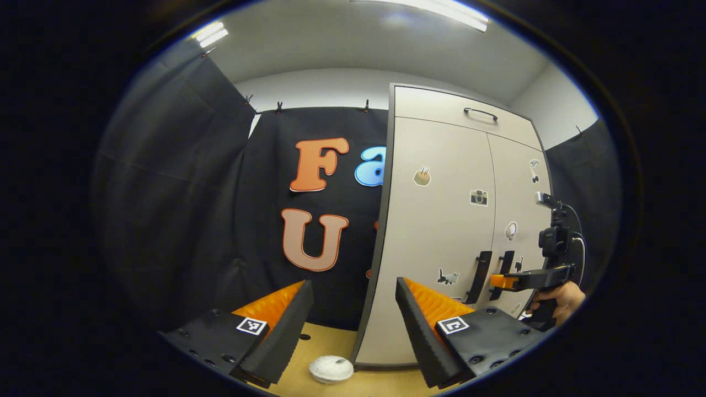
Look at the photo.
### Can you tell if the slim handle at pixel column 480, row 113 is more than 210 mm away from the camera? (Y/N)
Y.

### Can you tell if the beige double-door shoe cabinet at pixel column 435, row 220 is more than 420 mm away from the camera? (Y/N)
N.

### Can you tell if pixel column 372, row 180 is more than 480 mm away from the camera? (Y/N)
Y.

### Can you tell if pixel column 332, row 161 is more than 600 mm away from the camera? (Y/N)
Y.

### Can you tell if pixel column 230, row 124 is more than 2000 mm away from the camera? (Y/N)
N.

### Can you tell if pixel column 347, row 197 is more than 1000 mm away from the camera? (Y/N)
N.

